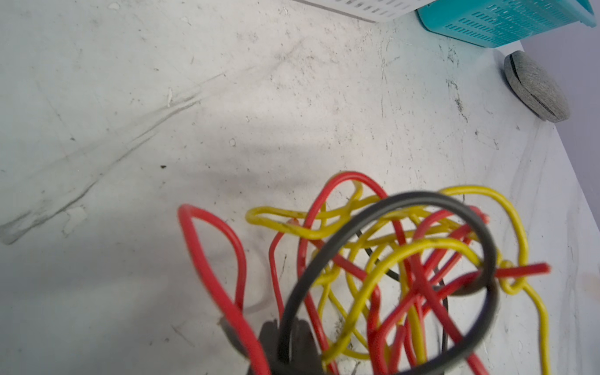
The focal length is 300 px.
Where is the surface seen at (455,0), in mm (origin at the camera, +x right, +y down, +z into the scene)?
(153, -174, 293)

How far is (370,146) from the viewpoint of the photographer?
22.5 cm

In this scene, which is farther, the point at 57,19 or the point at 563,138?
the point at 563,138

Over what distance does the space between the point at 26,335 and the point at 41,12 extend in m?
0.120

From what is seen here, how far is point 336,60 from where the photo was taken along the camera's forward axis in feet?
0.746

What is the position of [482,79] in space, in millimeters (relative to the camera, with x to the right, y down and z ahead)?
(240, -135, 398)

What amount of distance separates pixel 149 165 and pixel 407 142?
20.2 centimetres

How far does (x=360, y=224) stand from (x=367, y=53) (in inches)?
8.51

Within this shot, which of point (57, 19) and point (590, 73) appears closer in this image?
point (57, 19)

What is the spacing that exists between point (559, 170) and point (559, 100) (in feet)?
0.334

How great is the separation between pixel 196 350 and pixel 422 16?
360 millimetres

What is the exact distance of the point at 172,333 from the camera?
0.121 metres

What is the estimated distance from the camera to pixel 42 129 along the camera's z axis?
0.111 m

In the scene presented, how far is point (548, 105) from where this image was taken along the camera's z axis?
46.4 cm

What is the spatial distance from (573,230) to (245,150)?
0.510 m

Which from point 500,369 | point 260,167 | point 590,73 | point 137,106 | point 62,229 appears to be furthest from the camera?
point 590,73

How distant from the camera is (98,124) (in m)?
0.122

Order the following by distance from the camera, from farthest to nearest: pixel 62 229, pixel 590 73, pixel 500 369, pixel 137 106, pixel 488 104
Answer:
pixel 590 73 → pixel 488 104 → pixel 500 369 → pixel 137 106 → pixel 62 229

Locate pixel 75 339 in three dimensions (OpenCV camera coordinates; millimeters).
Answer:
(-79, 49, 103)

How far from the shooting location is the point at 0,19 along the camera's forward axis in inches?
4.32

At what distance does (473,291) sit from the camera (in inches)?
3.73

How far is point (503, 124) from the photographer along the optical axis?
15.66 inches

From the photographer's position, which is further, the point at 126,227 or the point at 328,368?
the point at 328,368
